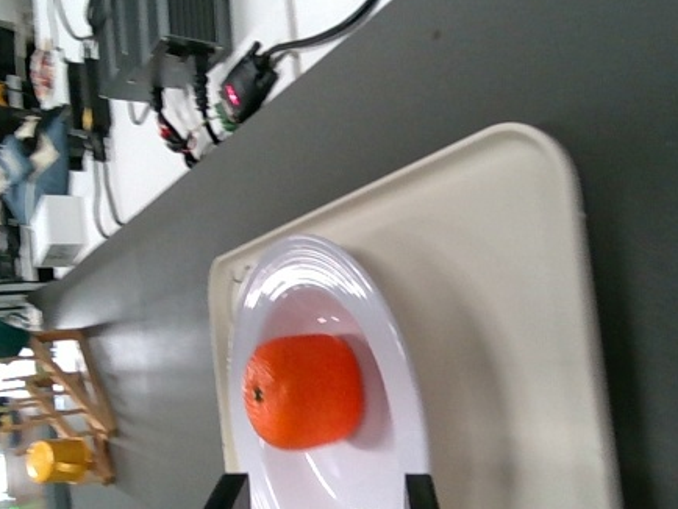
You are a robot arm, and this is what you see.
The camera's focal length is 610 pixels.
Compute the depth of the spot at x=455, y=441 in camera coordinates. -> Approximately 28.9 cm.
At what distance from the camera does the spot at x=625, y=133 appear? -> Approximately 22.1 cm.
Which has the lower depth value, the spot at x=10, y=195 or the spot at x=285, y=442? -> The spot at x=285, y=442.
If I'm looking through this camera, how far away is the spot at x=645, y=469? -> Approximately 21.2 cm.
